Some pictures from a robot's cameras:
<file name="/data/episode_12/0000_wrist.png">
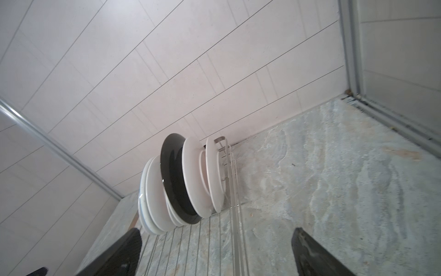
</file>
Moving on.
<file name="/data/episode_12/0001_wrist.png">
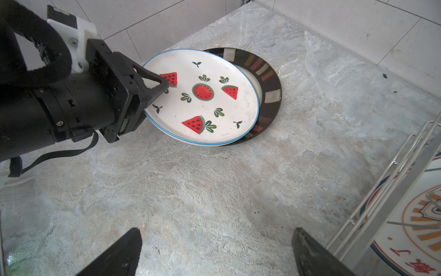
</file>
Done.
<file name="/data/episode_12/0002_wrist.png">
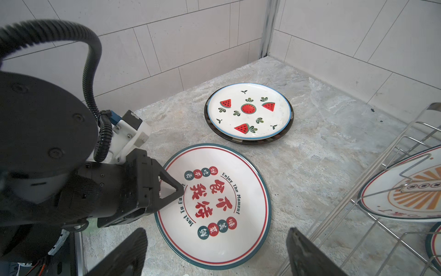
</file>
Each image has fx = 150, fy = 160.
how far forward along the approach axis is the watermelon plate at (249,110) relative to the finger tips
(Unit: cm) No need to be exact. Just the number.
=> 34
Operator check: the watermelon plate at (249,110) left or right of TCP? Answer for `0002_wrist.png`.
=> right
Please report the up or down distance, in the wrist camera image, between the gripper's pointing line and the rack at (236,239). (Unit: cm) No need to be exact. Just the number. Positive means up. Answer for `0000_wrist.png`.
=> -24
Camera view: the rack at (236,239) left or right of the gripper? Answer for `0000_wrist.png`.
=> right
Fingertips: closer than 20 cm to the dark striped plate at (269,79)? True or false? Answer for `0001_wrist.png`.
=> False
